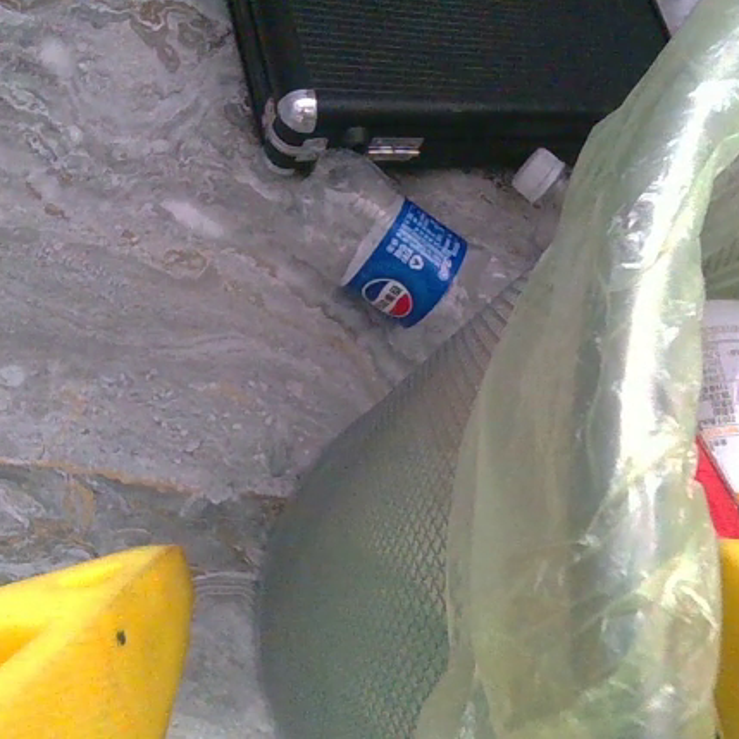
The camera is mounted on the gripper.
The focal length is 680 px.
What is the remaining forward travel for the fingers to reach the Pepsi bottle in cm? Number only.
Answer:
24.6
Is the closest approach of the TCP's axis to the Pepsi bottle within 2.4 centimeters? (yes/no)
Answer:
no
